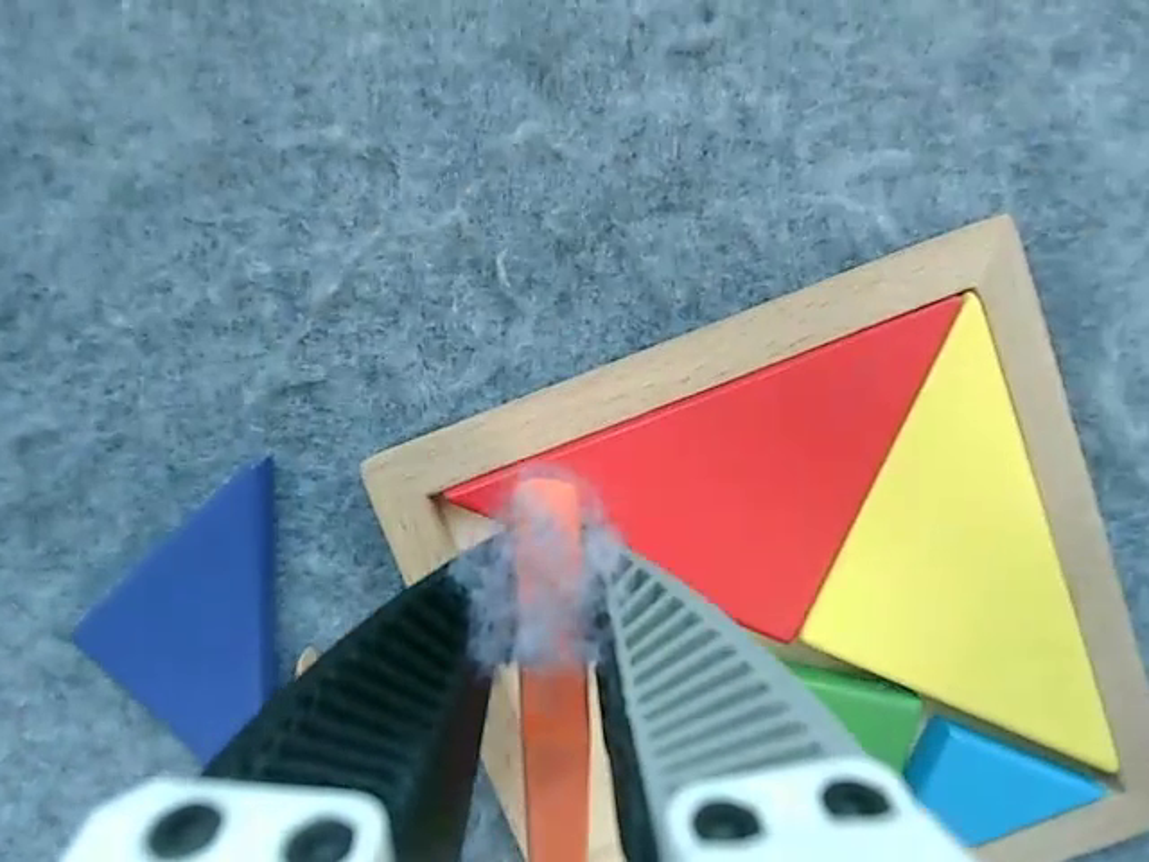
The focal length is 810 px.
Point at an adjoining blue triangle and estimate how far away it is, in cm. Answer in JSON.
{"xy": [182, 633], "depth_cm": 14.4}
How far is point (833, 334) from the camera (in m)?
0.139
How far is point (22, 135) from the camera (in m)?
0.141
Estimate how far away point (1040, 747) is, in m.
0.151
